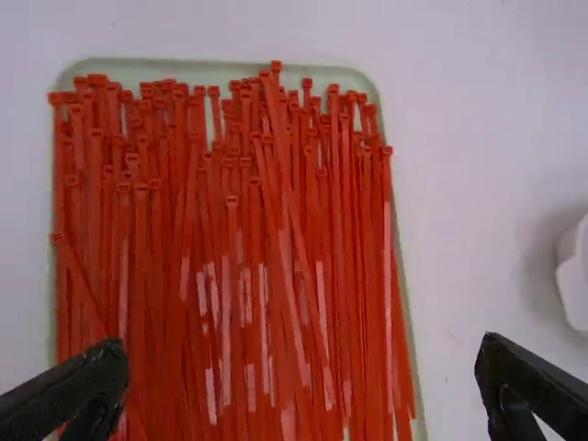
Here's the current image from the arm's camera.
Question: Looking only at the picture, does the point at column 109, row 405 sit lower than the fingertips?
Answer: yes

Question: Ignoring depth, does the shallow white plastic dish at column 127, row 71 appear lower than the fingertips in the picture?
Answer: no

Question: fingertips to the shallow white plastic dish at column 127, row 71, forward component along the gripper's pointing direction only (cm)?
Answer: 24.1 cm

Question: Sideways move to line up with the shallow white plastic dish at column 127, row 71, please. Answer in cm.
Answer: left 14.1 cm

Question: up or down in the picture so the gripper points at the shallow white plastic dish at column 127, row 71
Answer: up

